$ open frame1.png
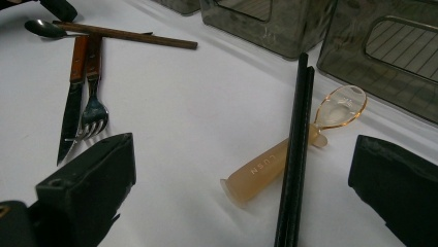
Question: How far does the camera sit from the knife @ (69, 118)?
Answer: approximately 198 millimetres

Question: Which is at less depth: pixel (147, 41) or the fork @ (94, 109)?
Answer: the fork @ (94, 109)

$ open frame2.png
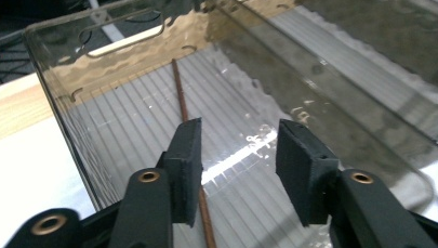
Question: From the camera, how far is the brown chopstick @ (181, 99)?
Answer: approximately 245 millimetres

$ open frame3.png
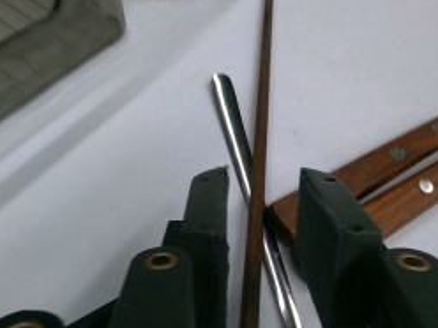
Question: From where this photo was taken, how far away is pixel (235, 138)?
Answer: approximately 168 millimetres

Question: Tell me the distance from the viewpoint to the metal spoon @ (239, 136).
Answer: approximately 168 millimetres

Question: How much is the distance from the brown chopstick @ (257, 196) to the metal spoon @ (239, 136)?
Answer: approximately 30 millimetres

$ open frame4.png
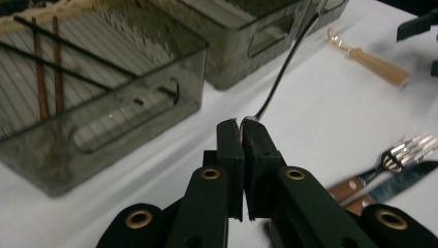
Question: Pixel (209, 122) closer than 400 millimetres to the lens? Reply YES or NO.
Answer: YES

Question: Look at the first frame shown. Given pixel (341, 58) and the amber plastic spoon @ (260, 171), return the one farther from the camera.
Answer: pixel (341, 58)

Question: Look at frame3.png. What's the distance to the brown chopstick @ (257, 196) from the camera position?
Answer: approximately 153 millimetres

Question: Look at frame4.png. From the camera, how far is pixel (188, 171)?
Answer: approximately 195 millimetres

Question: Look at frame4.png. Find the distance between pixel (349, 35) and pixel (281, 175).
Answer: approximately 399 millimetres

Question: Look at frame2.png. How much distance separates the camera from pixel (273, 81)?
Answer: approximately 203 millimetres

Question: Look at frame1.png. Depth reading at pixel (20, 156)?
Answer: approximately 182 millimetres

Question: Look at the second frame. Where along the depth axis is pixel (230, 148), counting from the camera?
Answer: approximately 220 millimetres

